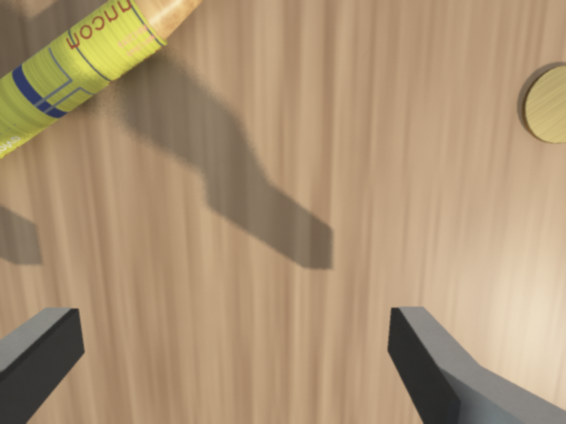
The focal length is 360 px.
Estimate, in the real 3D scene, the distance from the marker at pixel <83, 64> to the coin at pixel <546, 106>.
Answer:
About 0.133 m
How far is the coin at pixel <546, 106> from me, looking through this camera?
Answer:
About 0.110 m
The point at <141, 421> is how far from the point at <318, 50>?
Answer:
About 0.144 m
